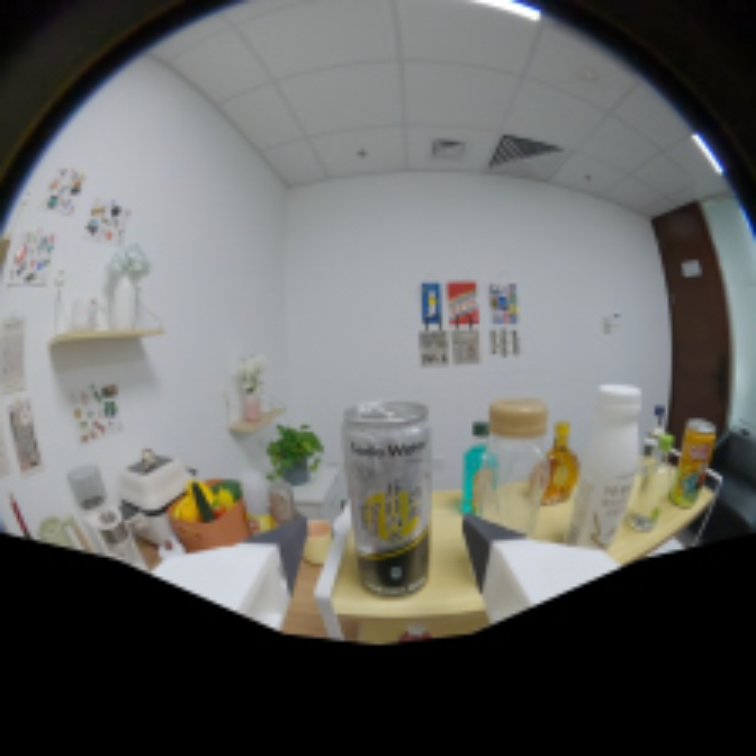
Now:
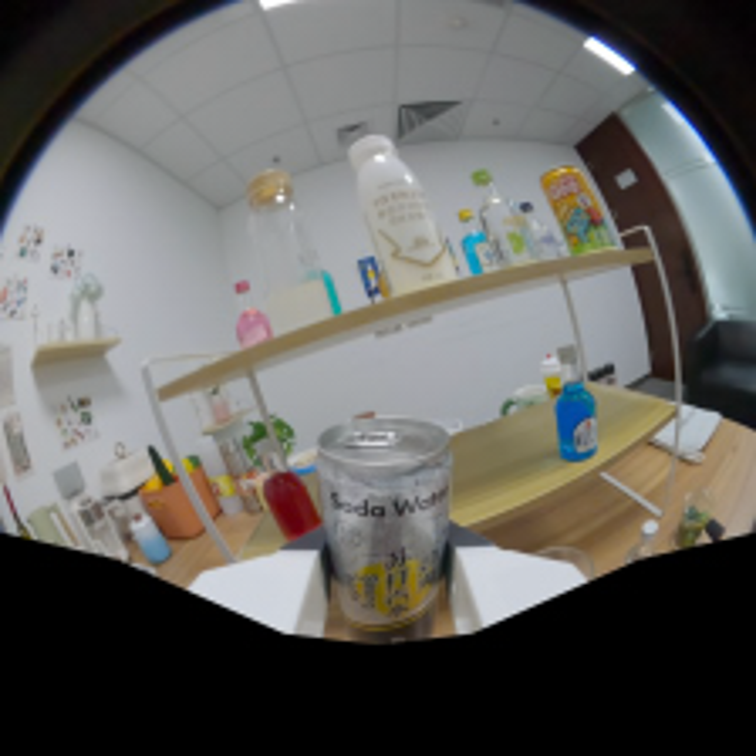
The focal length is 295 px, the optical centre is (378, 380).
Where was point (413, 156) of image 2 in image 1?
[502, 189]
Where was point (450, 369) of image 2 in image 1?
[484, 415]
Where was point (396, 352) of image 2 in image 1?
[437, 385]
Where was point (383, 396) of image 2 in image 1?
hidden
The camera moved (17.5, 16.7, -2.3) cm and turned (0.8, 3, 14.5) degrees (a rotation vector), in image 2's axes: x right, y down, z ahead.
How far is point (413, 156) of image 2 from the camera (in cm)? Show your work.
Same point in image 1: (502, 189)
Lens distortion: too large to triangulate
Estimated depth ≈ 183.8 cm
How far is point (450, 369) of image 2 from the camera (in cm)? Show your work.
Same point in image 1: (484, 415)
Lens distortion: small
With the camera's turn undone = (484, 415) rotated by (-0.8, -3, -14.5) degrees = (473, 393)
Parallax in y = 393 − 369 = 24 px
Pixels from centre = 393 − 380 = 13 px
Depth = (focal length × move down − pixels from centre × move ahead) ÷ parallax = (295 × 16.7 − 13 × (-2.3)) ÷ 24 = (4926.5 − (-29.9)) ÷ 24 = 4956.4 ÷ 24 = 206.5 cm
